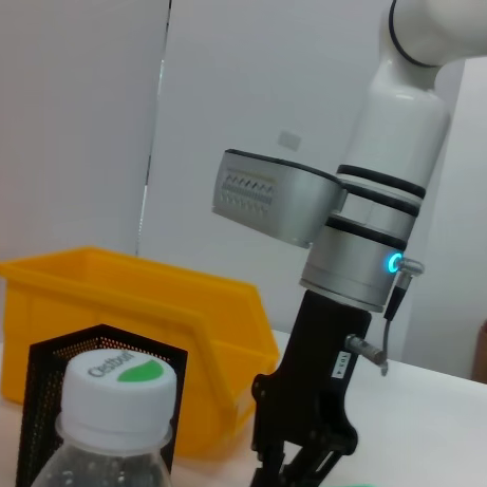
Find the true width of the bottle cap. about 0.031 m
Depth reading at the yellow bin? about 0.500 m
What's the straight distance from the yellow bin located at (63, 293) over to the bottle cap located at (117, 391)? about 0.346 m
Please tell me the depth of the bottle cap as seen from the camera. about 0.168 m
